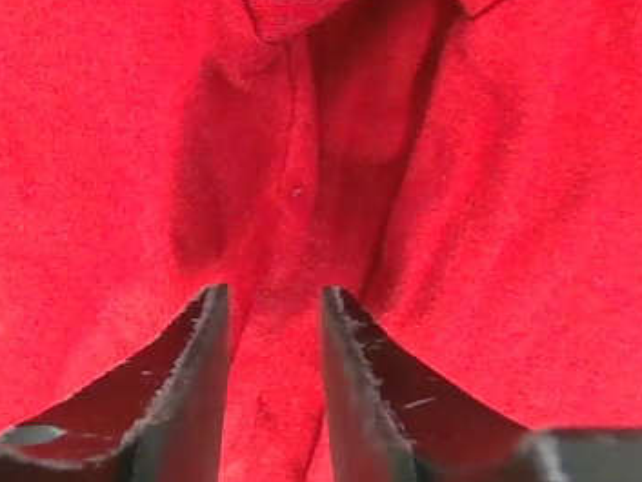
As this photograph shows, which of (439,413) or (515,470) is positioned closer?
(515,470)

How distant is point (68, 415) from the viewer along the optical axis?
0.258 ft

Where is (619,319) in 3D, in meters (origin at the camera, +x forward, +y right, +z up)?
(0.163, 0.067, -0.017)

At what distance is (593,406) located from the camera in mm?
174

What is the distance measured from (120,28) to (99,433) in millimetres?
84

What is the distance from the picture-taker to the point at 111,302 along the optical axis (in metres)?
0.164

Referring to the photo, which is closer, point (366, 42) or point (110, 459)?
point (110, 459)

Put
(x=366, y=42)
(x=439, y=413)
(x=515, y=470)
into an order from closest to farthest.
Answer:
1. (x=515, y=470)
2. (x=439, y=413)
3. (x=366, y=42)

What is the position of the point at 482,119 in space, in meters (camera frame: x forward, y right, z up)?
(0.132, 0.030, 0.023)

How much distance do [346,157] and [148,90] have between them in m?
0.042

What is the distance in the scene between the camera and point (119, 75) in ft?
0.443

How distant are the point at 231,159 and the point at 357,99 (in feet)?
0.092

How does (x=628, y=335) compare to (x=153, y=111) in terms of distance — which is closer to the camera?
(x=153, y=111)

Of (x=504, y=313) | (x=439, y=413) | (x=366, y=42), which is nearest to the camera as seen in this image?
(x=439, y=413)

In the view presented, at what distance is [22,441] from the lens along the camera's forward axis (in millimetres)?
68

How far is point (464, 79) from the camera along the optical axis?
0.128 m

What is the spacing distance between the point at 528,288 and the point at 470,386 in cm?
2.9

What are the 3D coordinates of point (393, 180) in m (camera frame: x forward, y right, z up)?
(0.149, 0.015, 0.013)

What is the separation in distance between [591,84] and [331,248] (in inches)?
2.44

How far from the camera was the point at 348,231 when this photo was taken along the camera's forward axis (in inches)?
6.13

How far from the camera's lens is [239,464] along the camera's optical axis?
0.633 feet

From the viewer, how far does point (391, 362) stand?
0.325 ft

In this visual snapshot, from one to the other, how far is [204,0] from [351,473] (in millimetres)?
82
